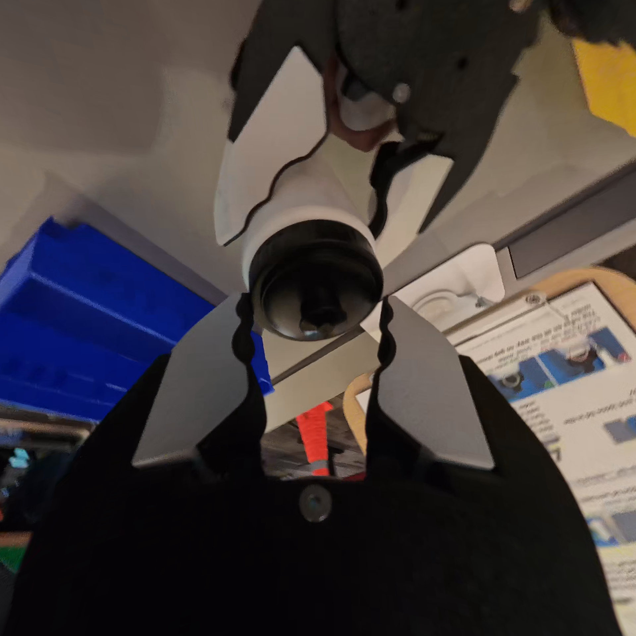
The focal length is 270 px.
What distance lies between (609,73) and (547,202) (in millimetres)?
153

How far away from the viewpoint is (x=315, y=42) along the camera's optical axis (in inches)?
3.64

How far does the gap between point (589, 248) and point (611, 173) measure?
13.1 centimetres

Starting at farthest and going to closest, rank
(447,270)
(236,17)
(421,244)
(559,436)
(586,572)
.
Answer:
(447,270) > (421,244) > (559,436) > (236,17) > (586,572)

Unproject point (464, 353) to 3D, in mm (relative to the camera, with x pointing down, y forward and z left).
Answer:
(41, 311, -171)

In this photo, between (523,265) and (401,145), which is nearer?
(401,145)

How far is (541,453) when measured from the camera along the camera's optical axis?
0.062 meters

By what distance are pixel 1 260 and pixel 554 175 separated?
641 millimetres

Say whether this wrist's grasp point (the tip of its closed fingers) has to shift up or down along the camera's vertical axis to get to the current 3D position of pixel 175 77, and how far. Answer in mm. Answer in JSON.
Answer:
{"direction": "up", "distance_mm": 179}

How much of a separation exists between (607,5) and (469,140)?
0.293 feet

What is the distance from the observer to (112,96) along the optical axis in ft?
0.698

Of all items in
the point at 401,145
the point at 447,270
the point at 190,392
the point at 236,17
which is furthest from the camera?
the point at 447,270

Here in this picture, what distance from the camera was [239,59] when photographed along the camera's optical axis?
0.346 feet

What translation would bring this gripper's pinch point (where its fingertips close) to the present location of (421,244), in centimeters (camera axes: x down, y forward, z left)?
(-9.0, 22.3, -14.2)

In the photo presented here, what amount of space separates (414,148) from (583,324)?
0.885ft

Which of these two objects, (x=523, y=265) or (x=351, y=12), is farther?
(x=523, y=265)

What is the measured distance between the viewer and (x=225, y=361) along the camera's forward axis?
0.085m

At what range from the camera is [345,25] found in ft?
0.288

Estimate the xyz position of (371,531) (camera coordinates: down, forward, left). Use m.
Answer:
(0.036, 0.045, -0.009)

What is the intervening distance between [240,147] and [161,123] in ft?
0.598

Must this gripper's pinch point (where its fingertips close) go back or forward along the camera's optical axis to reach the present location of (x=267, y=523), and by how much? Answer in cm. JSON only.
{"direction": "back", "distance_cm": 9.7}

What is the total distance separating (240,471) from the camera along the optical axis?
56 mm

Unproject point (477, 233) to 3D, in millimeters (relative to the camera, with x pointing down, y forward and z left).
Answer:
(-116, 366, -219)

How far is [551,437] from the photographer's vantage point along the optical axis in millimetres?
276

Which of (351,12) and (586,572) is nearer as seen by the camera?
(586,572)

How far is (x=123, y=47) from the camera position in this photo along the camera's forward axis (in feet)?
0.639

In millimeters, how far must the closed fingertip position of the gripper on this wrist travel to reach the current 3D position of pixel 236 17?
221
